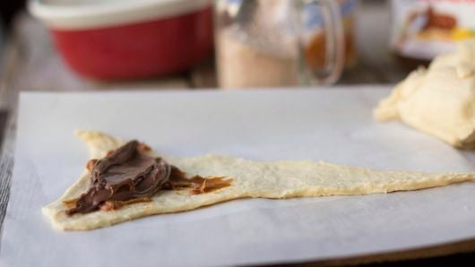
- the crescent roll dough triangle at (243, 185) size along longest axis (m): 0.190
